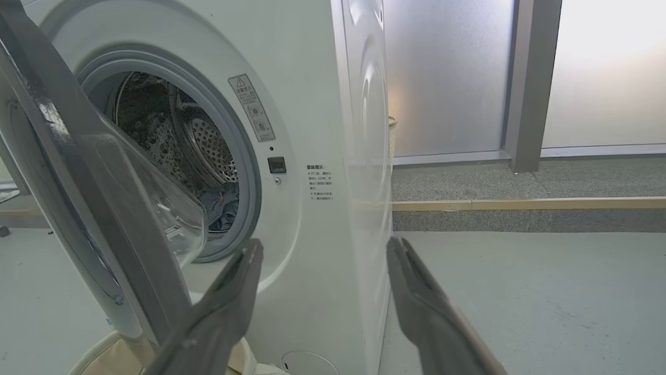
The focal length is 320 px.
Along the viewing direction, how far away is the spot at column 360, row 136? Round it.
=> About 45 cm from the camera.
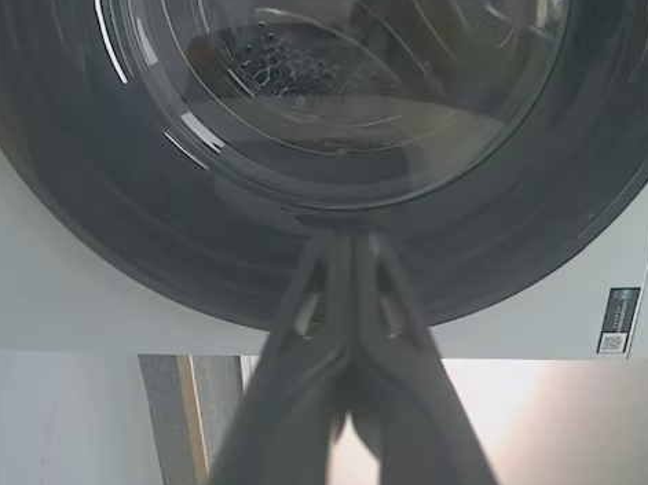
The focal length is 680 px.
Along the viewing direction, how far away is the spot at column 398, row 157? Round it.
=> About 50 cm from the camera.
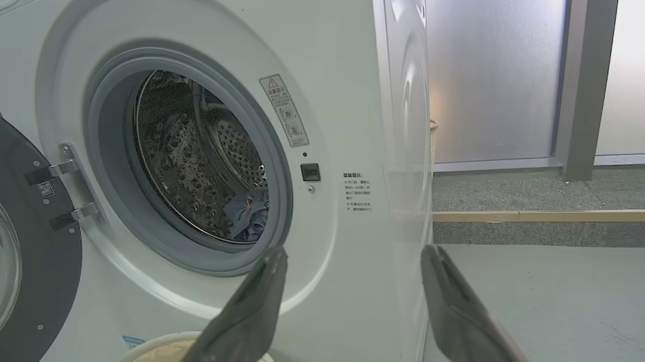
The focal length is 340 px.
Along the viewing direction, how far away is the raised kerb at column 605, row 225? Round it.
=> About 90 cm from the camera.
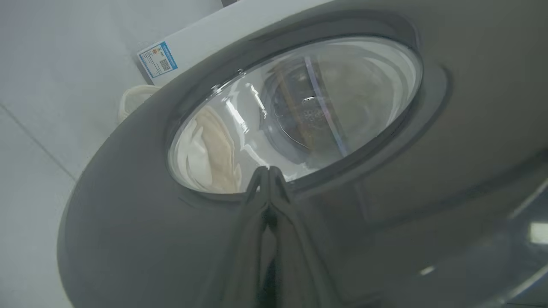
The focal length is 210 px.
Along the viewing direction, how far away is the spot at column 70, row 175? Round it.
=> About 47 cm from the camera.
